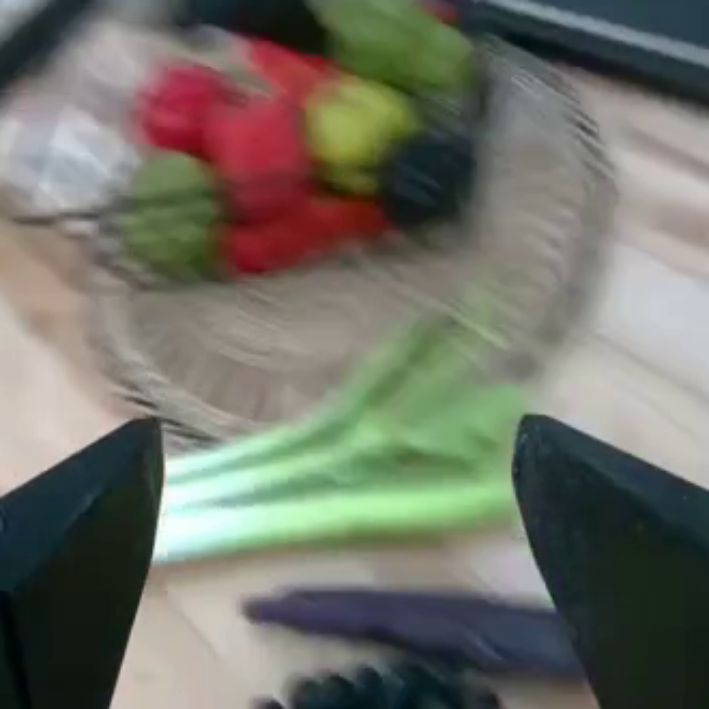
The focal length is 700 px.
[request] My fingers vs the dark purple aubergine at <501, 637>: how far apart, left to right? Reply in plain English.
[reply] Probably 9.1cm to the right.
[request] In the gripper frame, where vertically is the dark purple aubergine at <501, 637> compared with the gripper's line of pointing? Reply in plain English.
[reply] 18.1cm down.
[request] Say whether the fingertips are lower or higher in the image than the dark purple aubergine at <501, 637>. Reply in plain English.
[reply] The fingertips are higher in the image.
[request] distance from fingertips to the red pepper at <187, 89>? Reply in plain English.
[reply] 44.5cm.
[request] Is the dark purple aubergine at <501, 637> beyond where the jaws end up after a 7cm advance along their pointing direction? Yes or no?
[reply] yes
